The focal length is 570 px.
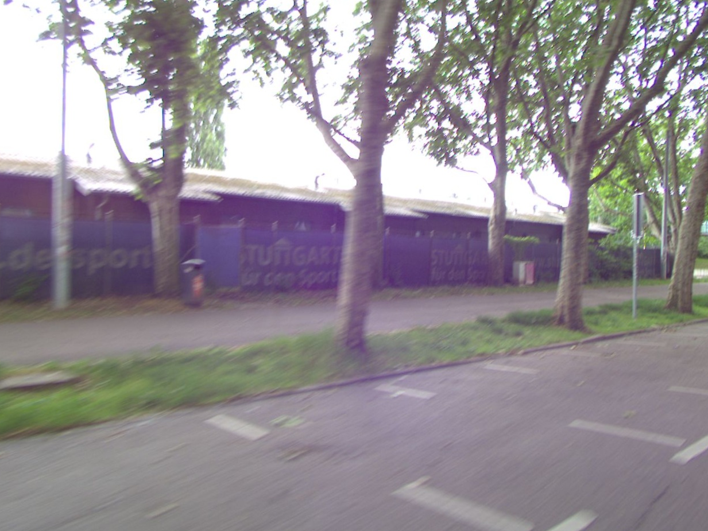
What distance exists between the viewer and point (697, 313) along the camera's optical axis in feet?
59.3

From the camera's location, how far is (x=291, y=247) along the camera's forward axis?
1823 cm

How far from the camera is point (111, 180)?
18.8 metres

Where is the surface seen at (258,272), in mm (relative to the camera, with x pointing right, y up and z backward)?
(-2939, -199, -17421)

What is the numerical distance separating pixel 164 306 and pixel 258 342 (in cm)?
469

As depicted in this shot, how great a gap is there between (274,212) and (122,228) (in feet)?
31.6

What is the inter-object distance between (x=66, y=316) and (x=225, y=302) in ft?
13.3

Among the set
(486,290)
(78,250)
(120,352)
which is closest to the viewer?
(120,352)

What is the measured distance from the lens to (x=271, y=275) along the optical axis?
1780 centimetres

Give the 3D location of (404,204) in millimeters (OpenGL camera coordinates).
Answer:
(2538, 2977, -28876)

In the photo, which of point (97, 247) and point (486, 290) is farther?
point (486, 290)

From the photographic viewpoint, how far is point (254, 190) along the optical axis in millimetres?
23152

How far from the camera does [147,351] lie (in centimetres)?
843

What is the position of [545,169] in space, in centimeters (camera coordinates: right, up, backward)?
(1402, 681, -4230)

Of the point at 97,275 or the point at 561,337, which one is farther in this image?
the point at 97,275

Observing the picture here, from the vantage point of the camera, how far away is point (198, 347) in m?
9.01

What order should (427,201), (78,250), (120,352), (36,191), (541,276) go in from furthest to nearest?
1. (427,201)
2. (541,276)
3. (36,191)
4. (78,250)
5. (120,352)

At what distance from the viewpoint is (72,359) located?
25.5 ft

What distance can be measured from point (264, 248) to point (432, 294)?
18.9ft

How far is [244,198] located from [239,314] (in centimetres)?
1071

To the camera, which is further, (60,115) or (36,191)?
(36,191)

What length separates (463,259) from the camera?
2437 centimetres

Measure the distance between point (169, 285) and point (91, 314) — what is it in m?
2.49
